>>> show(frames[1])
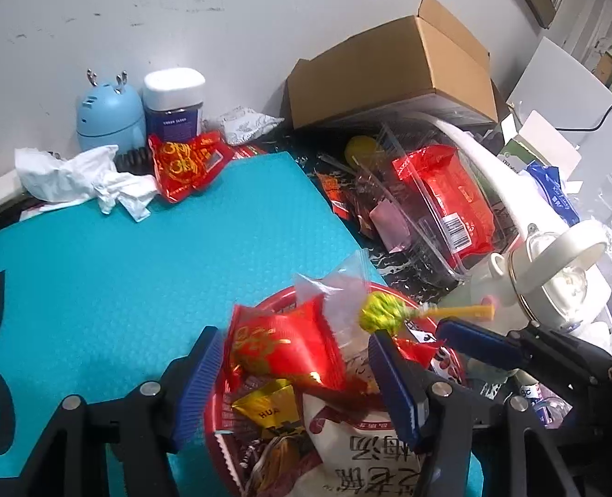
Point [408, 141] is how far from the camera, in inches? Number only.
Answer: 13.0
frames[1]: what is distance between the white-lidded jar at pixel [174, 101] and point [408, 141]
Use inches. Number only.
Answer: 11.1
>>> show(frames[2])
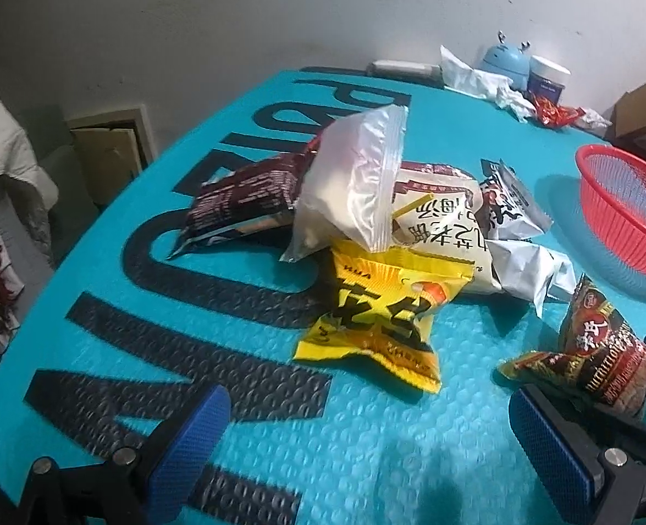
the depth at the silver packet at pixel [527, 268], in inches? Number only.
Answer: 6.5
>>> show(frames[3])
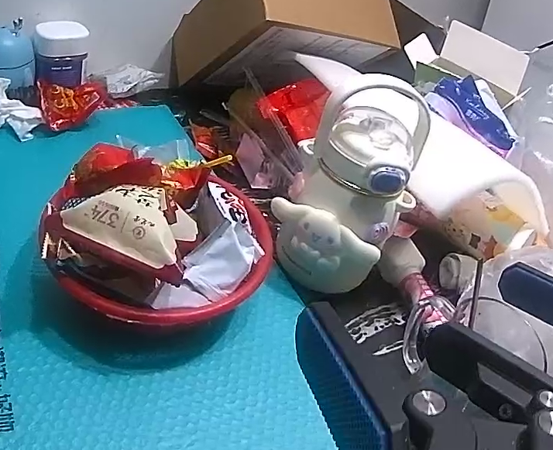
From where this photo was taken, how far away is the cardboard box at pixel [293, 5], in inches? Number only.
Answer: 20.0
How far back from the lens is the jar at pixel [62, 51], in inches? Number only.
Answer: 20.8
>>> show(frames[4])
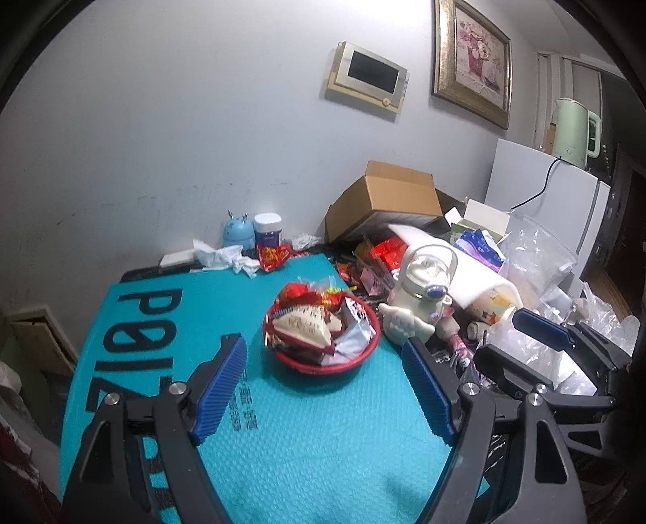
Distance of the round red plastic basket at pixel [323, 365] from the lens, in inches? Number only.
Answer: 12.7
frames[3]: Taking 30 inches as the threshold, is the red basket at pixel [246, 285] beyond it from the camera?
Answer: Nope.
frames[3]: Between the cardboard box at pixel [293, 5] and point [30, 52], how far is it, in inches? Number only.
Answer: 13.1
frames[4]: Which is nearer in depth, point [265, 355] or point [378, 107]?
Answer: point [265, 355]
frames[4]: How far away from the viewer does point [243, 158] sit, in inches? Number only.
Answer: 21.7
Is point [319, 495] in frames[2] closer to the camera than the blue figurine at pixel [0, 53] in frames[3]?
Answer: Yep.
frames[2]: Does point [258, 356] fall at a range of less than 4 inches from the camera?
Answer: Nope.
